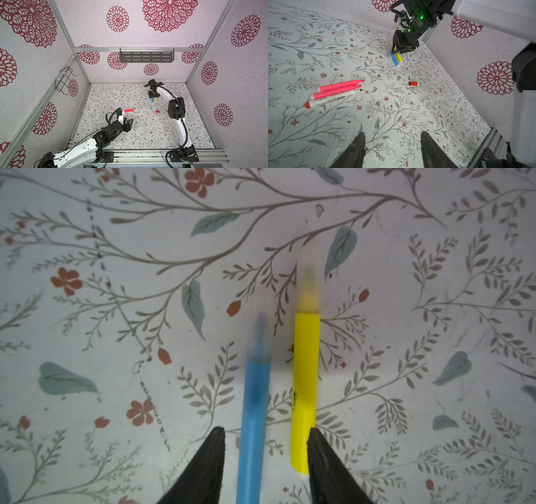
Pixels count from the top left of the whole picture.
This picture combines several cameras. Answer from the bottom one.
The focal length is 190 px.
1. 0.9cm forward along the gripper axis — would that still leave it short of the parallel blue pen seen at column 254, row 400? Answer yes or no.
yes
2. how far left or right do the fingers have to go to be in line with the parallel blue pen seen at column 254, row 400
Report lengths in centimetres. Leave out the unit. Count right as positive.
-0.5
